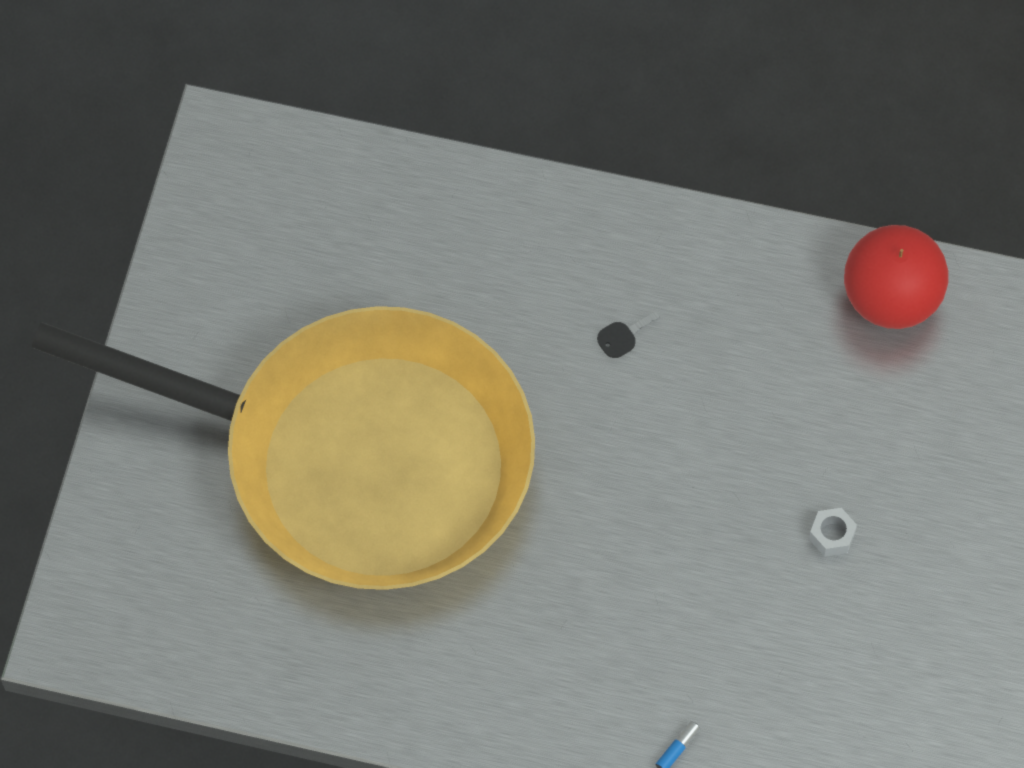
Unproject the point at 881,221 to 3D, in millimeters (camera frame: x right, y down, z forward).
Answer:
(372, -164, 3706)

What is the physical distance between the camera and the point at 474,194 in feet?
9.883

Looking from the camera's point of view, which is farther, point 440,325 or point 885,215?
point 885,215

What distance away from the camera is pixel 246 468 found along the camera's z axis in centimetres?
288.5

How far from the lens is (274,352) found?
2907 millimetres

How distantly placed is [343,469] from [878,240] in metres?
0.460

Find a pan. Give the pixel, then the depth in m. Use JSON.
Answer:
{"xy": [361, 441], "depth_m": 2.920}

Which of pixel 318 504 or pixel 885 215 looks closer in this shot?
pixel 318 504

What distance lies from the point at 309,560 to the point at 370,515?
2.63 inches

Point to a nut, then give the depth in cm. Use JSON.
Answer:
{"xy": [835, 519], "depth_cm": 288.4}

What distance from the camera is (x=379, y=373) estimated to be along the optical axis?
2.944 metres

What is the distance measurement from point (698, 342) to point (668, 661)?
0.894 feet

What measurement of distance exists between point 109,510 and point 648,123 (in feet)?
3.384

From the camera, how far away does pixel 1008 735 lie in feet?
9.260

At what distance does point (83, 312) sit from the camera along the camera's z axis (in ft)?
12.041

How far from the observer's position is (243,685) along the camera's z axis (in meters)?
2.843

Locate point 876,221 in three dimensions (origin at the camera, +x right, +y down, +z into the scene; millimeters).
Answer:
(367, -164, 3706)

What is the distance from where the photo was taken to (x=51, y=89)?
377.2cm
